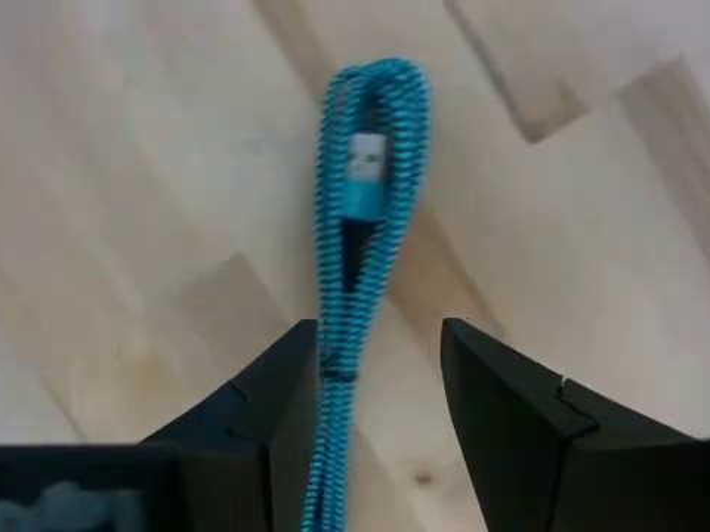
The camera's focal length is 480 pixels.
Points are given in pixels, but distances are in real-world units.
The segment joining the spot at pixel (238,74) and the spot at pixel (589,405) has a length of 4.9 in.
Between the spot at pixel (216,241) and the spot at pixel (639,36), the distance is 5.2 in.
The range from the camera to the spot at pixel (589,405) is 2.7 in.
The z-distance from the camera to the spot at pixel (59,309) is 6.4 in.
